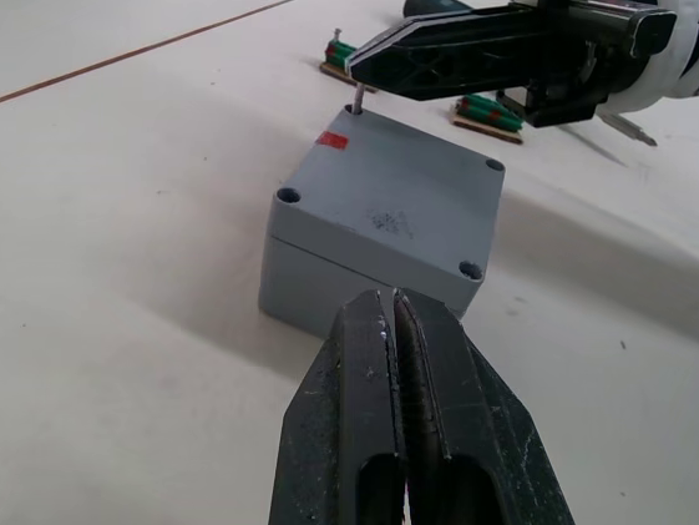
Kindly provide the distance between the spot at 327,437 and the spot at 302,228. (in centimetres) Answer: roughly 10.2 centimetres
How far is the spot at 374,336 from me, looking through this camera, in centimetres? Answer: Looks like 7.5 centimetres.
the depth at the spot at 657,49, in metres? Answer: 0.161 metres.
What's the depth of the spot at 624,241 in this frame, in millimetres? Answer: It's about 293 millimetres away.
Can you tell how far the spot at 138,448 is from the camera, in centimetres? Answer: Roughly 14.2 centimetres from the viewpoint.
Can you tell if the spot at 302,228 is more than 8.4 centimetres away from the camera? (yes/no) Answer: yes
